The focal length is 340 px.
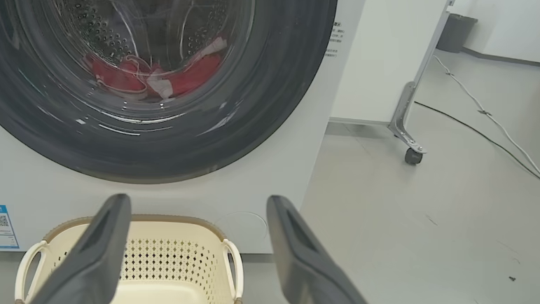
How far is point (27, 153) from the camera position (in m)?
0.41

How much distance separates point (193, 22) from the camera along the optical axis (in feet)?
1.40

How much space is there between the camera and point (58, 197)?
17.83 inches

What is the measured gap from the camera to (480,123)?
150.8cm

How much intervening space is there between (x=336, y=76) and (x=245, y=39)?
129 mm

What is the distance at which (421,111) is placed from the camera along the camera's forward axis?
149.9cm

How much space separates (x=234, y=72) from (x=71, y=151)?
0.746ft

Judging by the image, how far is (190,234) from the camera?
0.50 m

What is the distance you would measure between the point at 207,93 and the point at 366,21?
70.7 cm

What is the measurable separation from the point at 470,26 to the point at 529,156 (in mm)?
1589

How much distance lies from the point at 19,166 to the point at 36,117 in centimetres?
10.3

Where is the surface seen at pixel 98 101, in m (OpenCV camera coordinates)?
(-0.218, -0.064, 0.409)

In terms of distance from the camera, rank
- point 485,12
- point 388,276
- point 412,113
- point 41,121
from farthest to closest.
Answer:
point 485,12 > point 412,113 > point 388,276 > point 41,121

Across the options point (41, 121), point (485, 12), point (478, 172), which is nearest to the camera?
point (41, 121)

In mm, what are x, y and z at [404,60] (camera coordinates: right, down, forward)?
(389, -269, 1088)

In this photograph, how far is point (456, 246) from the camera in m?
0.81

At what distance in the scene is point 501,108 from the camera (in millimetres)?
1725

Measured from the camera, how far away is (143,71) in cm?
45.4

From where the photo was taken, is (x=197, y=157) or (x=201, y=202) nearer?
(x=197, y=157)

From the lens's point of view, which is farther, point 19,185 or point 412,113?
point 412,113

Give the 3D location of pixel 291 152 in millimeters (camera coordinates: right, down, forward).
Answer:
(29, 1, 510)

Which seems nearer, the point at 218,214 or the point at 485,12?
the point at 218,214

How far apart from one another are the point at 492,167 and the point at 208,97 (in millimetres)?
1076
